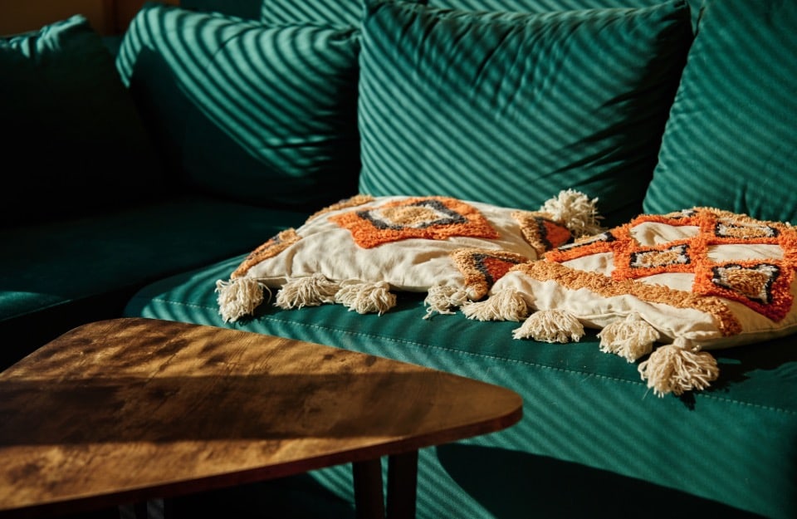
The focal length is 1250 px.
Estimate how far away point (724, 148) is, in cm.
178.3
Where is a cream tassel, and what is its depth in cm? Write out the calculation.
Pixel: (678, 369)
Edge pixels: (639, 371), (718, 367)
Apparent size = √((718 - 639)² + (371 - 367)²) = 79 px
True size ≈ 9.0 cm
Distance from the camera = focal length × true size / apparent size = 1250 × 9.0 / 79 = 142.4 cm
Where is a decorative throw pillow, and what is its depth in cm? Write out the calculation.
Pixel: (399, 251)
Edge pixels: (217, 284), (595, 221)
Apparent size = √((595 - 217)² + (284 - 221)²) = 383 px
True size ≈ 53.4 cm
Distance from the camera = focal length × true size / apparent size = 1250 × 53.4 / 383 = 174.3 cm
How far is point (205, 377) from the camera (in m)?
1.344
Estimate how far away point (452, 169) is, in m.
1.989
